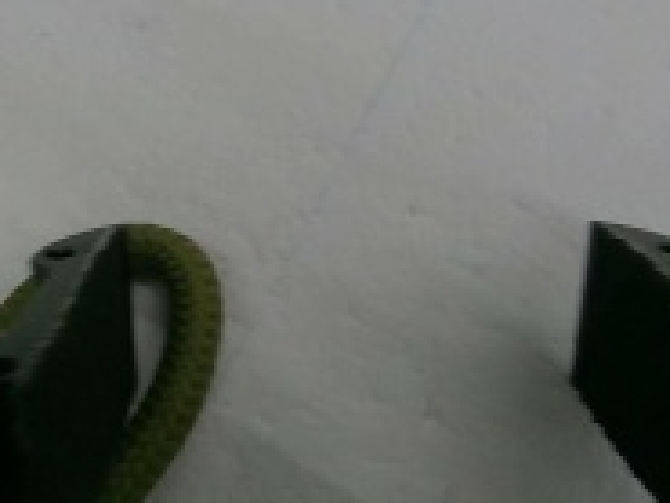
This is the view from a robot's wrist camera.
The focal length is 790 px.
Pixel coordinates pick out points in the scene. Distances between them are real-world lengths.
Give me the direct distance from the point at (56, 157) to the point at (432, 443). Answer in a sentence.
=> A string stretched from the point at (56, 157) to the point at (432, 443) would measure 6.6 cm.
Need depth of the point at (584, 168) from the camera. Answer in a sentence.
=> The point at (584, 168) appears at a camera distance of 11.7 cm.
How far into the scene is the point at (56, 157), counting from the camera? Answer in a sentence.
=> The distance from the camera to the point at (56, 157) is 11.2 cm.
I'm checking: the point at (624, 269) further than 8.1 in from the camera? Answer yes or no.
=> No
